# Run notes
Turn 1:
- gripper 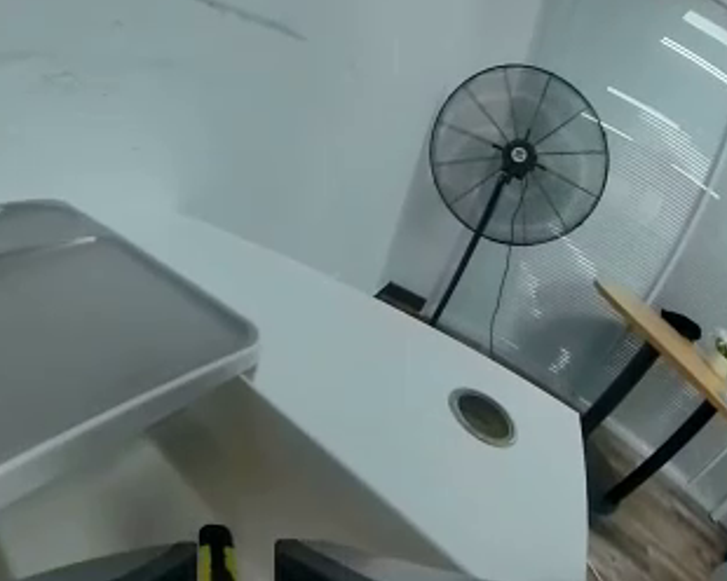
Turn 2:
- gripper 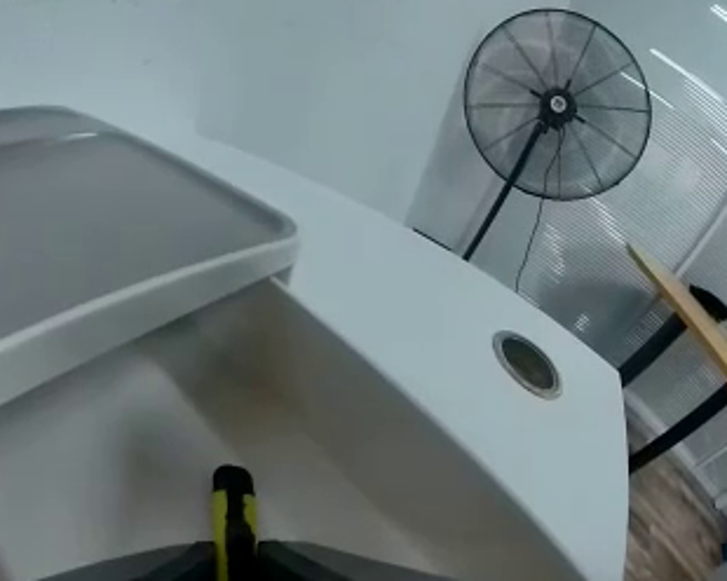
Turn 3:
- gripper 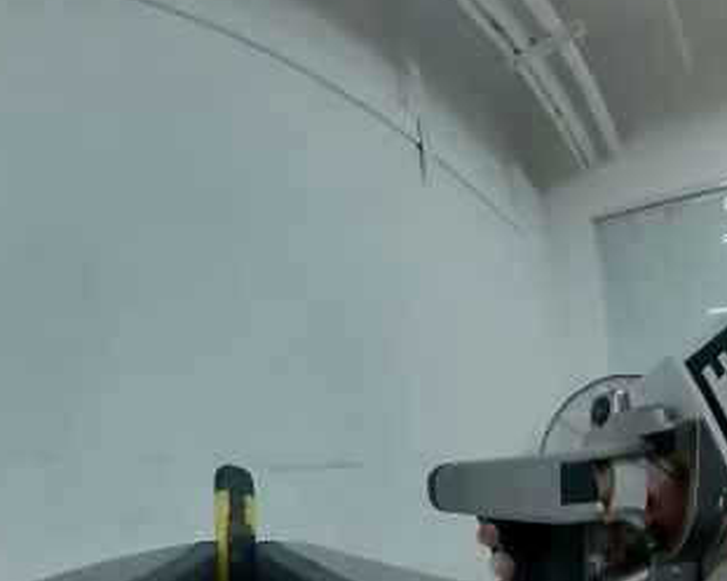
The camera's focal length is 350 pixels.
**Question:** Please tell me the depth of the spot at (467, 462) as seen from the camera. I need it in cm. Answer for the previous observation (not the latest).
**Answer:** approx. 11.0 centimeters

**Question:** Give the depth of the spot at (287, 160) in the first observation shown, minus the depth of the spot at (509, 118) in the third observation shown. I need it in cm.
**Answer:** -173.8 centimeters

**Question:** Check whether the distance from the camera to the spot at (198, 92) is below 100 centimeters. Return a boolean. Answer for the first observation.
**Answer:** true

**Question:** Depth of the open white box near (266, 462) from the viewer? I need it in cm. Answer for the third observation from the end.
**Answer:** approx. 15.3 centimeters

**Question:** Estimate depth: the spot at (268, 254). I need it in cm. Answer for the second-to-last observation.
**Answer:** approx. 11.6 centimeters

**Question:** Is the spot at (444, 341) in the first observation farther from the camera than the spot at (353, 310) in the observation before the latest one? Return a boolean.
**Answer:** true

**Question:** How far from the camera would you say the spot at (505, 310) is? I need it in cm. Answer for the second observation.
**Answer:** approx. 35.6 centimeters

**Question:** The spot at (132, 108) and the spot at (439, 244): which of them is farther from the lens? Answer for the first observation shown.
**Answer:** the spot at (439, 244)

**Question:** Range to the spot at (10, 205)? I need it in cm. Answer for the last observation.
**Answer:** approx. 40.6 centimeters

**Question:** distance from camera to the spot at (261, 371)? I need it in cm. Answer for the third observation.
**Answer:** approx. 68.5 centimeters

